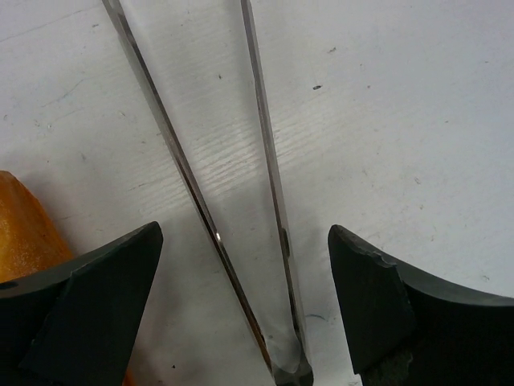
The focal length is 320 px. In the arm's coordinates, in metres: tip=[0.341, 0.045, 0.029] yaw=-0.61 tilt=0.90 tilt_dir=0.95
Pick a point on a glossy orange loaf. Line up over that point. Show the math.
Glossy orange loaf: pixel (33, 247)
Spot straight below the gripper: (244, 229)
Error right in the image ≈ -0.084 m
Error up in the image ≈ -0.005 m
Image right, in the arm's axes = (cos(yaw), sin(yaw)) = (cos(-0.61), sin(-0.61)) = (0.820, -0.573)
Image up, in the arm's axes = (-sin(yaw), cos(yaw)) = (0.573, 0.820)
Move = error right * image right + error up * image up = -0.084 * (0.820, -0.573) + (-0.005) * (0.573, 0.820) = (-0.072, 0.044) m
Target = tip + move = (0.341, 0.045) + (-0.072, 0.044) = (0.269, 0.089) m
Length of the move = sqrt((-0.072)^2 + 0.044^2) = 0.084 m
Lined up already (within 0.02 m)? 0.084 >= 0.02, so no
